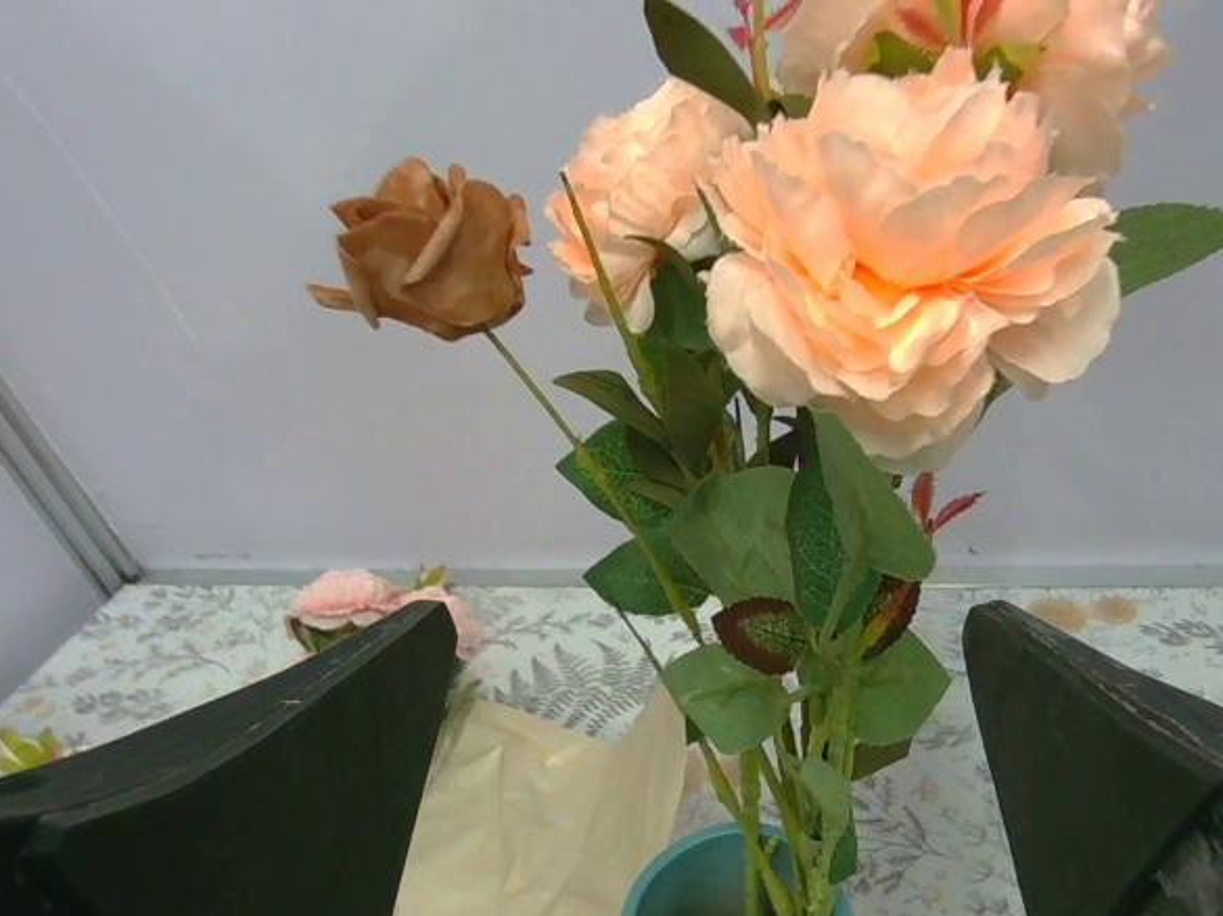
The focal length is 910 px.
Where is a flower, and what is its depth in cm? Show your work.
Location: (916, 272)
Edges: (808, 115), (988, 389)
Span in pixels = √((988 − 808)² + (389 − 115)²) = 328 px
Real span ≈ 5.8 cm
Depth = focal length × real span ÷ span in pixels = 910 × 5.8 ÷ 328 = 16.1 cm
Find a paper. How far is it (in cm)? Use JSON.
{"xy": [546, 804], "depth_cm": 54.8}
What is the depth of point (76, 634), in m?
0.815
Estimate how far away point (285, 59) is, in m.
0.570
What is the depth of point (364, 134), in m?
0.590
